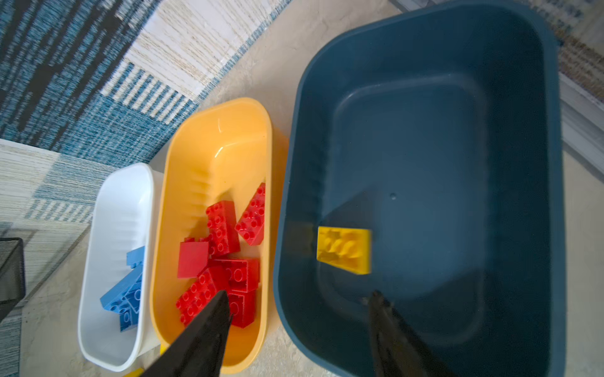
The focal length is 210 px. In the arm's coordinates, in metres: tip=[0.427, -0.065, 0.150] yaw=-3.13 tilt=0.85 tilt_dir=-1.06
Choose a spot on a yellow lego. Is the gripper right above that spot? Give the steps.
Yellow lego: pixel (343, 244)
Where the gripper would land: (361, 273)
Gap right in the picture ≈ -0.006 m
Gap up in the picture ≈ 0.026 m
Picture right, in the arm's axes = (cos(yaw), sin(yaw)) = (cos(-3.13), sin(-3.13)) = (-1.000, -0.012)
Picture up, in the arm's axes = (-sin(yaw), cos(yaw)) = (0.012, -1.000)
Move = gap right · picture right + gap up · picture up = -0.006 · (-1.000, -0.012) + 0.026 · (0.012, -1.000) = (0.006, -0.026) m
Target = tip + move = (0.427, -0.065) + (0.006, -0.026) = (0.433, -0.091) m
Distance to move = √(0.006² + (-0.026)²) = 0.027 m
Lined up (within 0.02 m)? 0.027 ≥ 0.02, so no
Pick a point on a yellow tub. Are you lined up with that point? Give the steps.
Yellow tub: pixel (227, 152)
Where the gripper would land: (361, 273)
Gap right in the picture ≈ -0.177 m
Gap up in the picture ≈ 0.149 m
Picture right, in the arm's axes = (cos(yaw), sin(yaw)) = (cos(-3.13), sin(-3.13)) = (-1.000, -0.012)
Picture up, in the arm's axes = (-sin(yaw), cos(yaw)) = (0.012, -1.000)
Move = gap right · picture right + gap up · picture up = -0.177 · (-1.000, -0.012) + 0.149 · (0.012, -1.000) = (0.179, -0.147) m
Target = tip + move = (0.427, -0.065) + (0.179, -0.147) = (0.606, -0.212) m
Distance to move = √(0.179² + (-0.147)²) = 0.232 m
Lined up (within 0.02 m)? 0.232 ≥ 0.02, so no
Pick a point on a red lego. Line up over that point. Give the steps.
Red lego: pixel (223, 238)
Where the gripper would land: (361, 273)
Gap right in the picture ≈ -0.161 m
Gap up in the picture ≈ 0.034 m
Picture right, in the arm's axes = (cos(yaw), sin(yaw)) = (cos(-3.13), sin(-3.13)) = (-1.000, -0.012)
Picture up, in the arm's axes = (-sin(yaw), cos(yaw)) = (0.012, -1.000)
Move = gap right · picture right + gap up · picture up = -0.161 · (-1.000, -0.012) + 0.034 · (0.012, -1.000) = (0.161, -0.032) m
Target = tip + move = (0.427, -0.065) + (0.161, -0.032) = (0.588, -0.097) m
Distance to move = √(0.161² + (-0.032)²) = 0.164 m
Lined up before moving (within 0.02 m)? 0.164 ≥ 0.02, so no
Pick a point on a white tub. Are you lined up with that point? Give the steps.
White tub: pixel (126, 207)
Where the gripper would land: (361, 273)
Gap right in the picture ≈ -0.395 m
Gap up in the picture ≈ 0.090 m
Picture right, in the arm's axes = (cos(yaw), sin(yaw)) = (cos(-3.13), sin(-3.13)) = (-1.000, -0.012)
Picture up, in the arm's axes = (-sin(yaw), cos(yaw)) = (0.012, -1.000)
Move = gap right · picture right + gap up · picture up = -0.395 · (-1.000, -0.012) + 0.090 · (0.012, -1.000) = (0.396, -0.085) m
Target = tip + move = (0.427, -0.065) + (0.396, -0.085) = (0.823, -0.150) m
Distance to move = √(0.396² + (-0.085)²) = 0.405 m
Lined up (within 0.02 m)? 0.405 ≥ 0.02, so no
